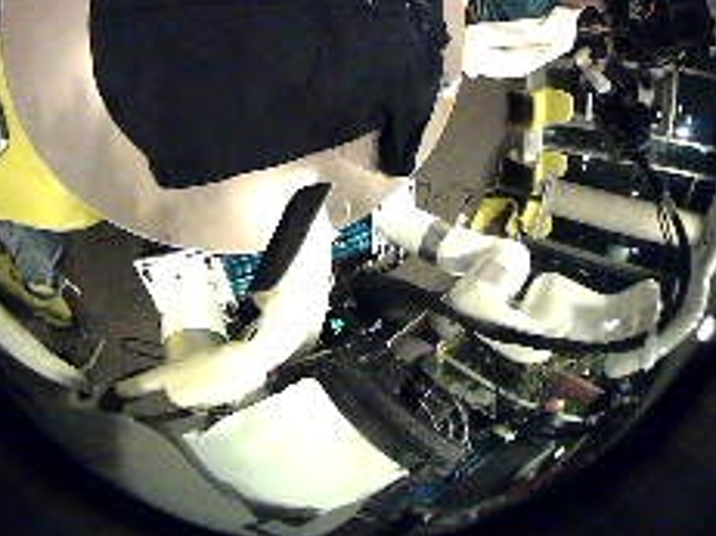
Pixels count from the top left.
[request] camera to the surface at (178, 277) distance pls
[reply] Maybe 341mm.
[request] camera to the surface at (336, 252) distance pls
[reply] Maybe 540mm.
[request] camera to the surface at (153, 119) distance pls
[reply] Maybe 159mm.
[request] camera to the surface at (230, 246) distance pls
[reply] Maybe 317mm.
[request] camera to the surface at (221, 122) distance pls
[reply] Maybe 201mm.
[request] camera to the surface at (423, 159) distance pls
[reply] Maybe 454mm.
